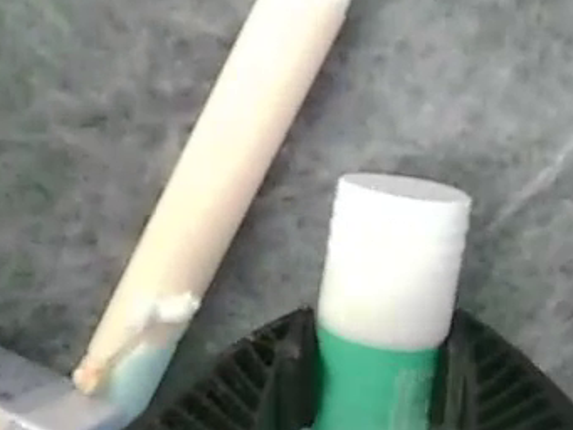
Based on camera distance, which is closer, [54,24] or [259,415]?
[259,415]

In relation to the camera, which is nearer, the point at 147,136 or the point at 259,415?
the point at 259,415

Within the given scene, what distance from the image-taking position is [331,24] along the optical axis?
0.11m

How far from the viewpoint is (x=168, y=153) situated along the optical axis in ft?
0.41

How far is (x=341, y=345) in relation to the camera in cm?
10.9

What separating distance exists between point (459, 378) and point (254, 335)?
31 mm

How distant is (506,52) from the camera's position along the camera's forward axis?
0.376ft

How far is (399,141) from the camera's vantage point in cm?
11.9

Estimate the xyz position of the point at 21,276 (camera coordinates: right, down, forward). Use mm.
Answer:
(-43, 10, 132)

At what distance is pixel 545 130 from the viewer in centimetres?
11.6

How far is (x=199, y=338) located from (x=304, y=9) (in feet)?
0.19

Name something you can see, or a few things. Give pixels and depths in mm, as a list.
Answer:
- green glue stick [368,424]: 110 mm
- cream pen [246,131]: 113 mm

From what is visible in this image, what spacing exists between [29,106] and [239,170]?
0.04 metres

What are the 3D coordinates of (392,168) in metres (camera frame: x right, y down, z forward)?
(0.017, -0.007, 0.120)

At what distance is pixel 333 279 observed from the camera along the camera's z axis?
0.11 m

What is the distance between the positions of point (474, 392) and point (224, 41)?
6.5 cm

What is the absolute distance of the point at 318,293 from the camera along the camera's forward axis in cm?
12.6
